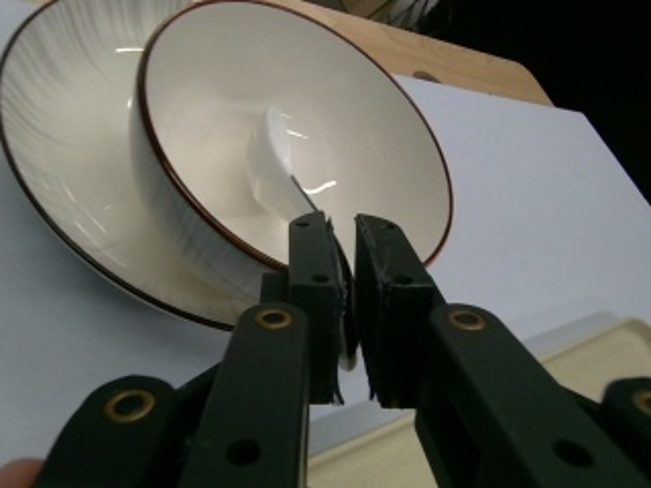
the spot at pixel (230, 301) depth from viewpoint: 14.5 centimetres
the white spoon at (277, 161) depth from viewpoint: 15.9 centimetres
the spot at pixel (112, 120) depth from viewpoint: 18.0 centimetres
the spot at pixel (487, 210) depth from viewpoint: 32.2 centimetres
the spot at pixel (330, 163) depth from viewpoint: 18.7 centimetres
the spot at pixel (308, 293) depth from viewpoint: 8.0 centimetres
